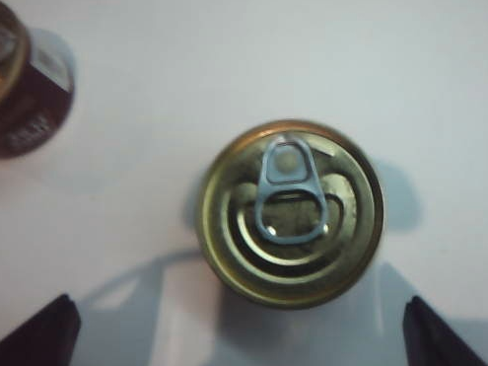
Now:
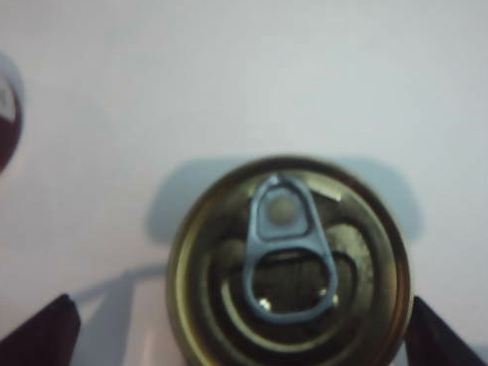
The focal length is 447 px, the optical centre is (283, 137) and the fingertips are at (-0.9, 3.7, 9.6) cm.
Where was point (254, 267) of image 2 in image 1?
[263, 202]
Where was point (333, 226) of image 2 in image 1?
[327, 175]
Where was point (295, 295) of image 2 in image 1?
[294, 224]
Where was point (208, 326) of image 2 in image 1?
[226, 244]
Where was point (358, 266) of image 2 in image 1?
[345, 205]
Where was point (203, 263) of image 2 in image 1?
[224, 199]
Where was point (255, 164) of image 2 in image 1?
[267, 125]
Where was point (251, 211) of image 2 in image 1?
[263, 161]
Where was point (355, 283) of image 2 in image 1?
[342, 217]
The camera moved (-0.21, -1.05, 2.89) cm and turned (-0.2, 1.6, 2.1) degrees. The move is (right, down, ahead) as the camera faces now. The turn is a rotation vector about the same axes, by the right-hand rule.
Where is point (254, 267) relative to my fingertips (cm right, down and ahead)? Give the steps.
In image 1: (263, 202)
Lens distortion: small
With the camera's turn undone = (263, 202) rotated by (0.2, -1.6, -2.1) degrees = (253, 201)
Disparity in y = 201 - 267 = -66 px
Pixels from centre = 201 - 137 = 64 px
Depth = (focal length * move down - pixels from centre * move ahead) / disparity = (447 * (-1.05) - 64 * 2.89) / (-66) = (-469.35 - 184.96) / (-66) = -654.31 / (-66) = 9.9 cm
Right of the camera = (x - centre x) * depth / focal length = (254 - 283) * 9.9 / 447 = -0.6 cm
Down from the camera = (y - centre y) * depth / focal length = (267 - 137) * 9.9 / 447 = 2.9 cm
From the fingertips = (right, down, depth) - fingertips = (-0.6, 2.9, 9.9) - (-0.9, 3.7, 9.6) = (0.3, -0.8, 0.3) cm
Between the fingers? maybe
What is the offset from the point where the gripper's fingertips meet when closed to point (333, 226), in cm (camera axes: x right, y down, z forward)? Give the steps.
In image 1: (327, 175)
Lens distortion: small
With the camera's turn undone = (327, 175) rotated by (0.2, -1.6, -2.1) degrees = (316, 172)
Disparity in y = 172 - 226 = -54 px
Pixels from centre = 172 - 137 = 35 px
Depth = (focal length * move down - pixels from centre * move ahead) / disparity = (447 * (-1.05) - 35 * 2.89) / (-54) = (-469.35 - 101.15) / (-54) = -570.5 / (-54) = 10.6 cm
Right of the camera = (x - centre x) * depth / focal length = (333 - 283) * 10.6 / 447 = 1.2 cm
Down from the camera = (y - centre y) * depth / focal length = (226 - 137) * 10.6 / 447 = 2.1 cm
From the fingertips = (right, down, depth) - fingertips = (1.2, 2.1, 10.6) - (-0.9, 3.7, 9.6) = (2.1, -1.6, 1.0) cm
Between the fingers? no
